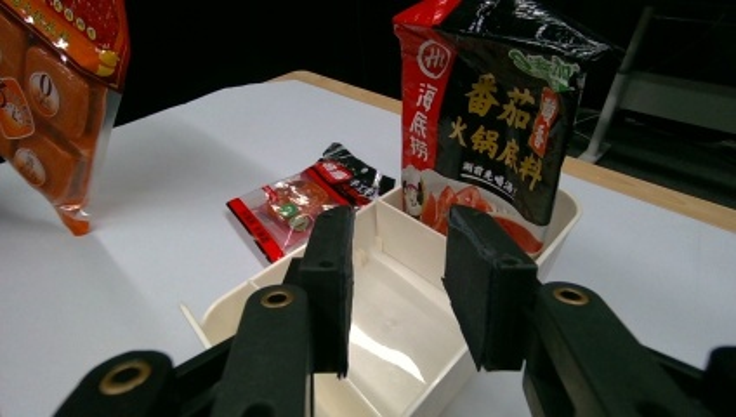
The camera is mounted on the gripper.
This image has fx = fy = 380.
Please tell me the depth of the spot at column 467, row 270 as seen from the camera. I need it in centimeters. 8.7 cm
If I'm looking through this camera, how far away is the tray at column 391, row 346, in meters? 0.268 m
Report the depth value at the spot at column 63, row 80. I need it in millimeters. 293 mm
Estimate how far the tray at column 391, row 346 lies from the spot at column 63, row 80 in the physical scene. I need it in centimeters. 32.3 cm
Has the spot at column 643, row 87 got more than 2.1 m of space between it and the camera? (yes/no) no
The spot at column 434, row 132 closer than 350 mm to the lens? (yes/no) yes
